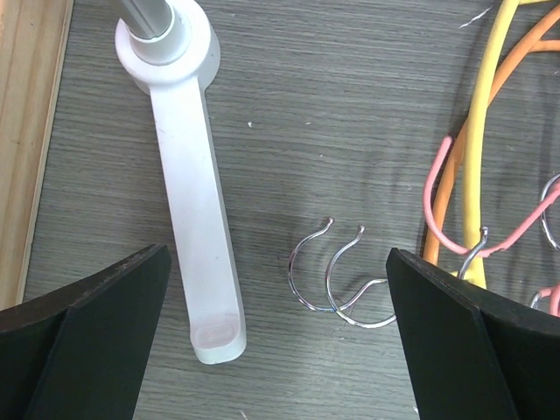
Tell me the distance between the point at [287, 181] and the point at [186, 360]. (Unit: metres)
About 0.127 m.
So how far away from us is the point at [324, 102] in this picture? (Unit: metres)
About 0.238 m.
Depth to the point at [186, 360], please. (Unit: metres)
About 0.231 m.
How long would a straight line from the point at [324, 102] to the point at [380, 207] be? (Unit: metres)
About 0.075 m.
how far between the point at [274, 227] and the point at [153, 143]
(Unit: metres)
About 0.093 m.
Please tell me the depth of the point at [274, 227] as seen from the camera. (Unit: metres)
About 0.234 m.
